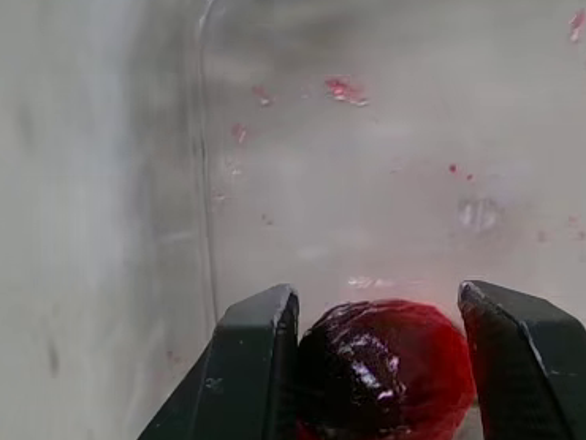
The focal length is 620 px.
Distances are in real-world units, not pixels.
The distance from the spot at x=327, y=27 to the spot at x=447, y=37 is 2.1 cm.
The darker cherry at x=387, y=377 has a depth from the camera of 9.0 cm.
The camera sees the spot at x=415, y=336 at a depth of 9.3 cm.
Measured point to point, the spot at x=415, y=336 and the darker cherry at x=387, y=377 are 0.8 cm apart.
Seen from the camera, the spot at x=154, y=315 lies at a depth of 11.3 cm.
